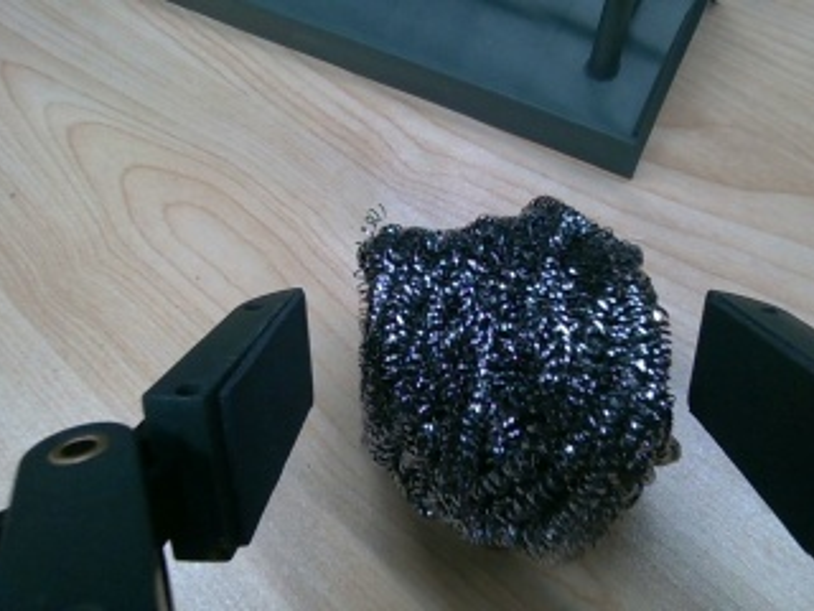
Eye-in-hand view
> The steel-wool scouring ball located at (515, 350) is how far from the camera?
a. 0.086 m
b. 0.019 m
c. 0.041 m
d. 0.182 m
a
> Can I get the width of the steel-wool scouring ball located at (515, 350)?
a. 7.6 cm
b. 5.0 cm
b
